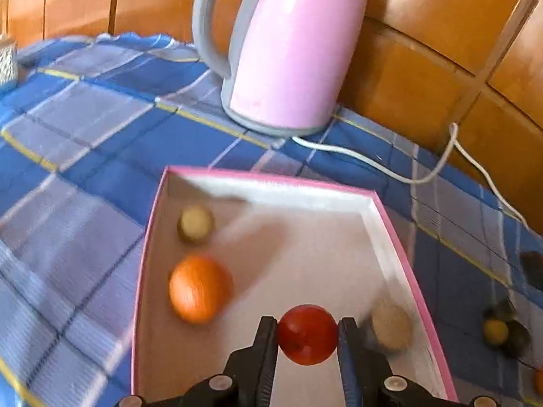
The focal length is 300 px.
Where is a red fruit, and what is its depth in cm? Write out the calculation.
Position in the image: (306, 332)
Endpoints: (307, 304), (307, 364)
Span in the image = 364 − 304 = 60 px
True span ≈ 2.4 cm
Distance from the camera = focal length × true span ÷ span in the image = 300 × 2.4 ÷ 60 = 12.0 cm
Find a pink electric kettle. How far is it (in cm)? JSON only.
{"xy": [296, 31], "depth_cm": 24.0}
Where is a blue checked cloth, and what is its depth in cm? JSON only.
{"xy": [79, 130], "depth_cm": 24.8}
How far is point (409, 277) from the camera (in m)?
0.22
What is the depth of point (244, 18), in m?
0.24
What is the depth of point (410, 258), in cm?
28.0
